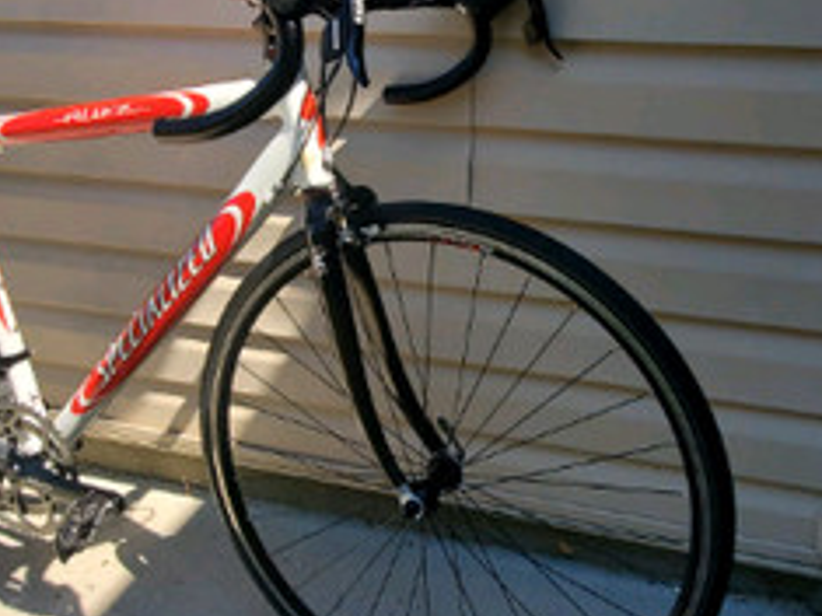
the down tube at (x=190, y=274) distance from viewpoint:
54 inches
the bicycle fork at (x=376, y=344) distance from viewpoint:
54 inches
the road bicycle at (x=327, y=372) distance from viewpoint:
68 inches
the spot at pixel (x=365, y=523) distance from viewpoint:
71 inches
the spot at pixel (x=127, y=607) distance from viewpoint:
64 inches
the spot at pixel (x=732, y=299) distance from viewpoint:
58 inches
